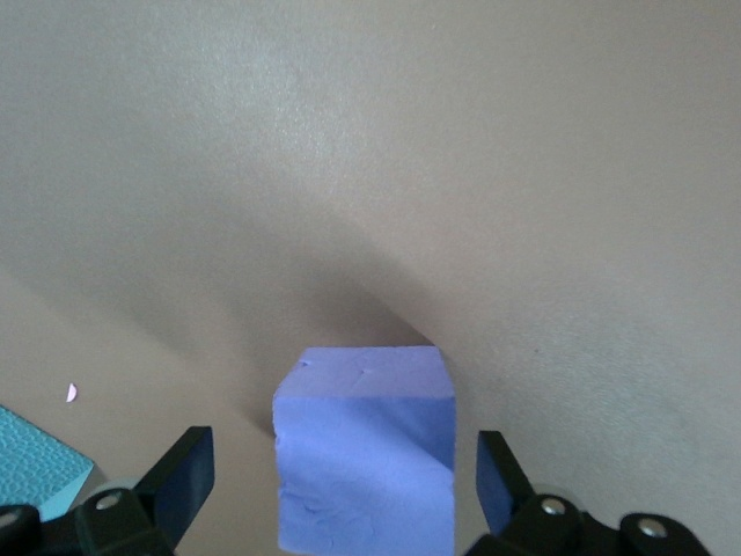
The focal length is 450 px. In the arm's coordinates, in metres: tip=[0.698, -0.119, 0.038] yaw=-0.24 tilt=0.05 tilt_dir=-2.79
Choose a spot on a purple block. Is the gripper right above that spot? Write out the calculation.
Purple block: at (365, 445)
Spot straight below the gripper: (346, 452)
Offset right in the image ≈ 0.009 m
Offset up in the image ≈ 0.011 m
Image right, in the arm's axes = (cos(yaw), sin(yaw)) = (cos(-0.24), sin(-0.24)) = (0.971, -0.238)
Image up, in the arm's axes = (-sin(yaw), cos(yaw)) = (0.238, 0.971)
Move = offset right × image right + offset up × image up = 0.009 × (0.971, -0.238) + 0.011 × (0.238, 0.971) = (0.011, 0.009) m
New position = tip + move = (0.698, -0.119) + (0.011, 0.009) = (0.709, -0.110) m
Length of the move = √(0.011² + 0.009²) = 0.014 m
Lined up (within 0.02 m)? 0.014 < 0.02, so yes
